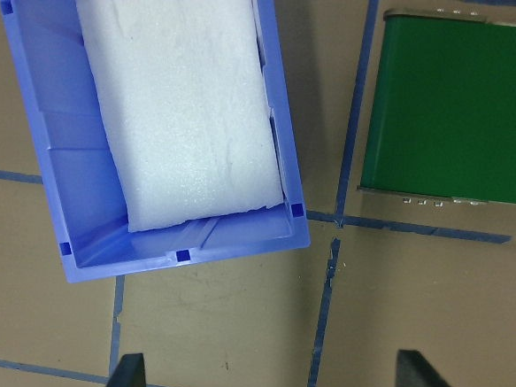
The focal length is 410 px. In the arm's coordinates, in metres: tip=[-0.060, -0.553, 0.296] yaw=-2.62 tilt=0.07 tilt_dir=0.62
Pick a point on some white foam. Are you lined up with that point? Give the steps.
White foam: pixel (174, 62)
Where the gripper would land: (266, 232)
Gap right in the picture ≈ -0.089 m
Gap up in the picture ≈ 0.179 m
Picture right, in the arm's axes = (cos(yaw), sin(yaw)) = (cos(-2.62), sin(-2.62)) = (-0.867, -0.498)
Picture up, in the arm's axes = (-sin(yaw), cos(yaw)) = (0.498, -0.867)
Move = gap right × picture right + gap up × picture up = -0.089 × (-0.867, -0.498) + 0.179 × (0.498, -0.867) = (0.166, -0.111) m
New position = tip + move = (-0.060, -0.553) + (0.166, -0.111) = (0.106, -0.664) m
Distance to move = √(0.166² + (-0.111)²) = 0.200 m
Lined up (within 0.02 m)? 0.200 ≥ 0.02, so no
